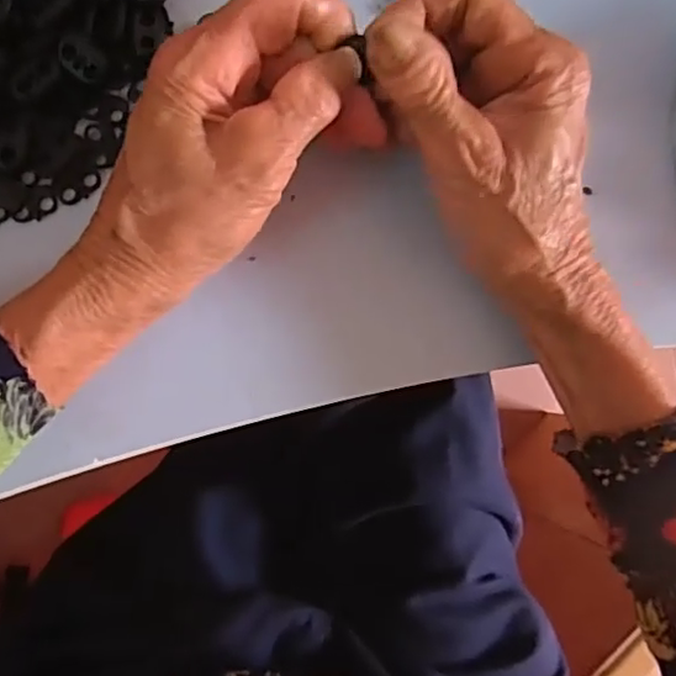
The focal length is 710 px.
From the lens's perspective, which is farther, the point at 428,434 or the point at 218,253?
the point at 428,434

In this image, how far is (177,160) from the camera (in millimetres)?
226

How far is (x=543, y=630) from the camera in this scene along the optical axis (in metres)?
0.446

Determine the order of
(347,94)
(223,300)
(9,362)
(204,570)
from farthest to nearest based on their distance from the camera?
(204,570)
(223,300)
(347,94)
(9,362)

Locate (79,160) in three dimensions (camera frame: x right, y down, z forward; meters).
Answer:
(-0.104, -0.071, 0.278)

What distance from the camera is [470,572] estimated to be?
0.424 metres

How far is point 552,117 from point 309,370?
5.49 inches

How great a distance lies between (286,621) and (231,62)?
303 mm

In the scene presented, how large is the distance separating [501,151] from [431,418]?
0.209 meters

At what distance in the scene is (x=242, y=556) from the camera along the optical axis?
0.420 meters

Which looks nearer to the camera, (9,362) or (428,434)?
(9,362)

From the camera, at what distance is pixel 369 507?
0.424 m

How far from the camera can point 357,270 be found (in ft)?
1.004

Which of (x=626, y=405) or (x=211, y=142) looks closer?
(x=211, y=142)

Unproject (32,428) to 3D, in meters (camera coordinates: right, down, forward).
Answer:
(-0.108, 0.032, 0.248)

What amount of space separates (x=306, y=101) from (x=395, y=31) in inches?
1.41

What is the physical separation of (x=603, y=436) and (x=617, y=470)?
15 millimetres

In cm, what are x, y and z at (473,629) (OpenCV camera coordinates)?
(7.6, 16.5, 42.0)

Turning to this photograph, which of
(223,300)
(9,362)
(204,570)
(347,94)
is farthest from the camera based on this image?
(204,570)

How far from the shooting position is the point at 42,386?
0.240 metres

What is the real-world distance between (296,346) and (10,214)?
12.8cm

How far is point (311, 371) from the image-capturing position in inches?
12.17

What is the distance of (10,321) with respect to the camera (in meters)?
0.234
